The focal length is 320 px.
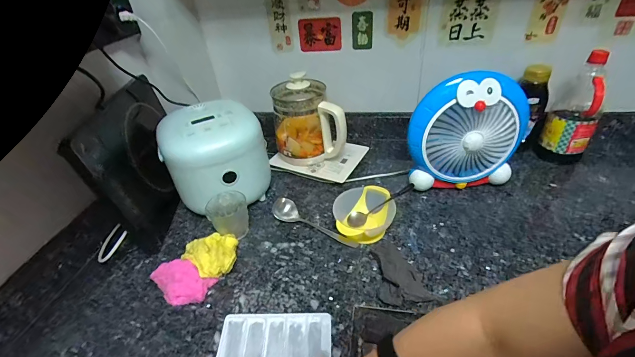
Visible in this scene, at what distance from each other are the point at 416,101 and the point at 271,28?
0.483 m

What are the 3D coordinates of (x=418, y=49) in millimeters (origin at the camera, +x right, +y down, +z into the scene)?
(250, -321, 785)

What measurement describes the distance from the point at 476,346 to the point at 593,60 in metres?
0.681

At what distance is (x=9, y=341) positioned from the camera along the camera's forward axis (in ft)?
1.659

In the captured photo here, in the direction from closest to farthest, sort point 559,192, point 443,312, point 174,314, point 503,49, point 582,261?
point 582,261 → point 443,312 → point 174,314 → point 559,192 → point 503,49

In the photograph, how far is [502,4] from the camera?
67.4 cm

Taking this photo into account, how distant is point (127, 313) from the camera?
549 mm

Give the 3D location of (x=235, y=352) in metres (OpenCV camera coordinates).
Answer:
(-0.121, 0.256, 0.464)

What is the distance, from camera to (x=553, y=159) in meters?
0.774

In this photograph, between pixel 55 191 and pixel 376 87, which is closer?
pixel 55 191

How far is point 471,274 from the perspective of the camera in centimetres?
55.7

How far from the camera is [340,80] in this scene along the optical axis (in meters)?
0.944

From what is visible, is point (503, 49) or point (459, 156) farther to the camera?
point (503, 49)

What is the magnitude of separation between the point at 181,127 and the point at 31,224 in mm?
427

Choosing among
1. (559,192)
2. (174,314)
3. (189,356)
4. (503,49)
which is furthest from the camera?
(503,49)

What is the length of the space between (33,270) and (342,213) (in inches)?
22.73

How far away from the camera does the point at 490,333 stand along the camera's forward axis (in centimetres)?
29.7

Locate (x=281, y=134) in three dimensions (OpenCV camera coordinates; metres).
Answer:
(-0.092, -0.111, 0.797)

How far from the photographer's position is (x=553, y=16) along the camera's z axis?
68.2cm

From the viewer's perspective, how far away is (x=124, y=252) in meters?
0.662

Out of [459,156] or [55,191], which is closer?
[459,156]

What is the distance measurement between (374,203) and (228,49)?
620mm

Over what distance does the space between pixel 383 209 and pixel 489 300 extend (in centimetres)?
36.4
